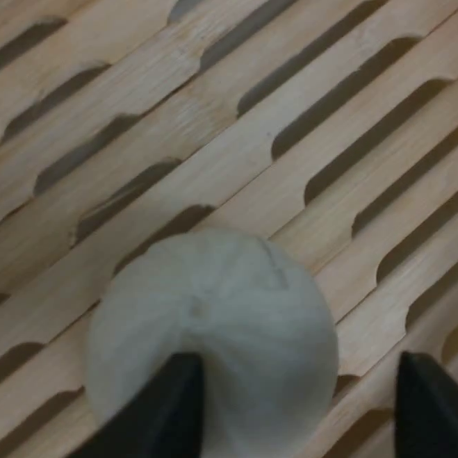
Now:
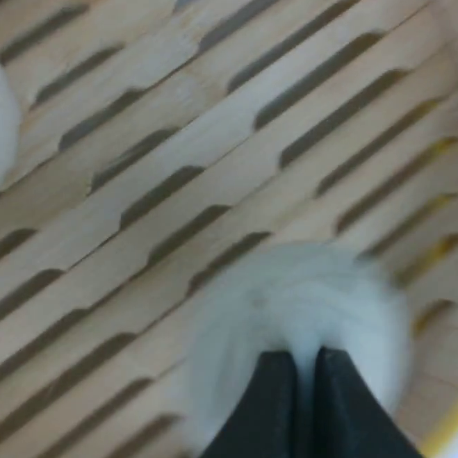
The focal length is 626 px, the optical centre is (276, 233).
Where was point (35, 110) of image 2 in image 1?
[2, 147]
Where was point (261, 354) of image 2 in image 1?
on the gripper
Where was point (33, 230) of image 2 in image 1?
[4, 294]
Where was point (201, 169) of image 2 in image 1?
[211, 208]
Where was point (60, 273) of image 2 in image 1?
[39, 347]
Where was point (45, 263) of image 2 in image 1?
[21, 335]
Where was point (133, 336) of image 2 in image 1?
hidden
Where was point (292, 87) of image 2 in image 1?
[314, 106]
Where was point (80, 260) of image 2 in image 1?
[64, 330]
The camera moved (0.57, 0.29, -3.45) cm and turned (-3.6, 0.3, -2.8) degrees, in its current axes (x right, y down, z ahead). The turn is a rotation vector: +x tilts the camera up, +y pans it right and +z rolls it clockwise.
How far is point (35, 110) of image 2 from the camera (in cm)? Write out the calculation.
Same point in image 1: (2, 147)
Lens distortion: small
Corrected for the turn = (2, 147) rotated by (3.6, -0.3, 2.8) degrees = (0, 93)
Parallax in x = 0 - 35 = -35 px
Pixels from centre = 0 - 276 = -276 px
Depth = (focal length · move right - pixels from centre · move ahead) / parallax = (626 · 0.57 - (-276) · (-3.45)) / (-35) = (356.82 - 952.2) / (-35) = -595.38 / (-35) = 17.0 cm
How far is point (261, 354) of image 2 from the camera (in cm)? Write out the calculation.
Same point in image 1: it moves with the camera, so can't triangulate
Estimated depth ≈ 11.5 cm
